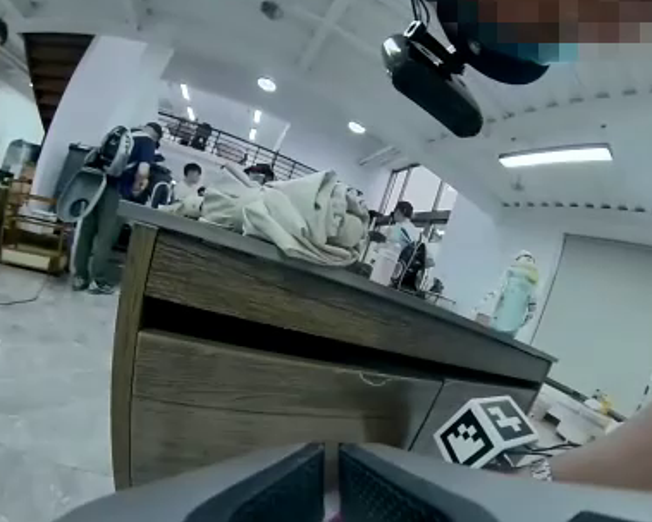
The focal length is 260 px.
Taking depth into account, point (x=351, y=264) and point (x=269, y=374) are 128mm apart.
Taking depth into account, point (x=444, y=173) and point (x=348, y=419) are 4072mm apart.
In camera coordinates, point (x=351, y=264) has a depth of 235mm.
